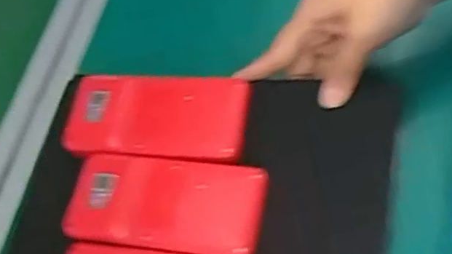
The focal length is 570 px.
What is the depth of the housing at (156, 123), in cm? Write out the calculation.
Endpoints: (70, 109), (245, 120)
Physical span ≈ 12.1 cm
Span in pixels = √((245 - 70)² + (120 - 109)²) = 175 px
Distance = focal length · physical span / span in pixels = 570 · 12.1 / 175 = 39.4 cm
